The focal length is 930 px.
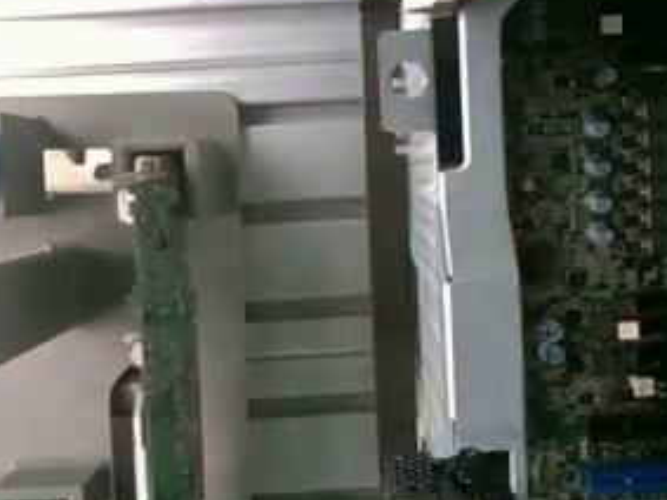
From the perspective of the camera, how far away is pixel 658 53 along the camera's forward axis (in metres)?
0.349

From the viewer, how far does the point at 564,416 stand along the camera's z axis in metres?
0.363

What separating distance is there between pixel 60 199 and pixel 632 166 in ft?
0.740

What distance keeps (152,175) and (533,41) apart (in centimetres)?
15.3

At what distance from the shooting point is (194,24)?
1.232ft

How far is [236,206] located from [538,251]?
0.397 feet

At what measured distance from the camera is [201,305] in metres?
0.380

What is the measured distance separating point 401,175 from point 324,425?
0.355 feet

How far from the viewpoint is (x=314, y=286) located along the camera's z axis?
1.251 ft

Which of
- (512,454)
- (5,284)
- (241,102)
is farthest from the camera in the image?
(241,102)

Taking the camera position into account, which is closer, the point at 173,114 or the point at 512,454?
the point at 512,454

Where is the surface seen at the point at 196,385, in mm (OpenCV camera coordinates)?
(-51, 51, 360)

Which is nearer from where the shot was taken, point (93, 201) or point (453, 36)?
point (453, 36)

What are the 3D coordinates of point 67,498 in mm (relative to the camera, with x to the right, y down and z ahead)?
(-100, 94, 363)

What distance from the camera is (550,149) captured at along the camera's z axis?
35.4 centimetres

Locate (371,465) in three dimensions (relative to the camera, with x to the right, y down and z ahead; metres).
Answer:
(0.016, 0.088, 0.385)

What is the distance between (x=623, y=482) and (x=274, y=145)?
192 mm

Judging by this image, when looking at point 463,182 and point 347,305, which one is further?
point 347,305

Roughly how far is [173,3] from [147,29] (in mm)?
15

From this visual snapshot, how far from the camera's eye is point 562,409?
362 mm

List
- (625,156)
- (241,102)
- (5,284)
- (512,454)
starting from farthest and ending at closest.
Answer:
(241,102)
(625,156)
(5,284)
(512,454)

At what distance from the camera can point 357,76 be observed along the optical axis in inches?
14.73

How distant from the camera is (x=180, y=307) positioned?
341 millimetres
